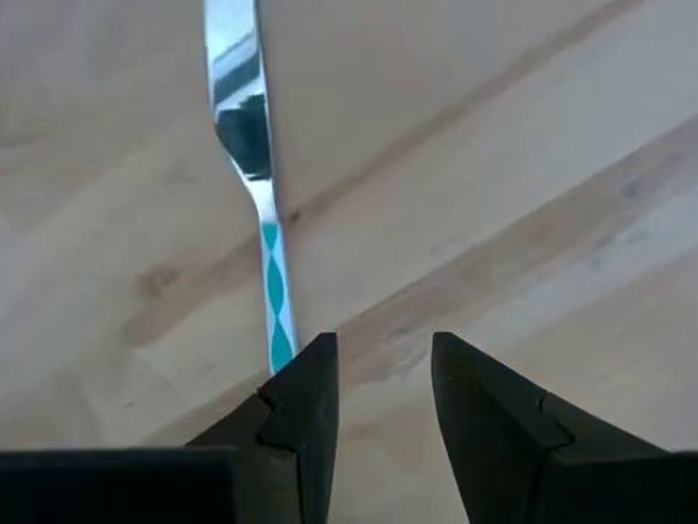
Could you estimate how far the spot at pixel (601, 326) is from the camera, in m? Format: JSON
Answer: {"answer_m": 0.194}
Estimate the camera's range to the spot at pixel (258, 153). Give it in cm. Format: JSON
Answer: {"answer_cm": 15.9}
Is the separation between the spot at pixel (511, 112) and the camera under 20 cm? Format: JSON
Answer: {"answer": true}
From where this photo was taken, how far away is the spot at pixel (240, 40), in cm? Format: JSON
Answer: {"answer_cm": 14.4}
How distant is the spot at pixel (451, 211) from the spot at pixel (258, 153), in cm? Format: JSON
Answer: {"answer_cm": 7.1}
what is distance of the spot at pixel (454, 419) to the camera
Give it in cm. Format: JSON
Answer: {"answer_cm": 8.9}
